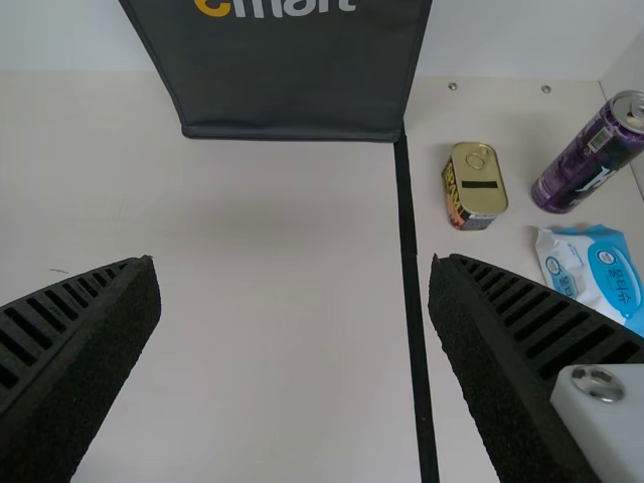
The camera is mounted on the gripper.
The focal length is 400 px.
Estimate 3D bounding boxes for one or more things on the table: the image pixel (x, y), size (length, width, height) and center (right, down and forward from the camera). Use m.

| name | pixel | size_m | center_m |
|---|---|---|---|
| gold tin can | [476, 194] | [0.101, 0.060, 0.048] | [0.181, -0.062, 0.483] |

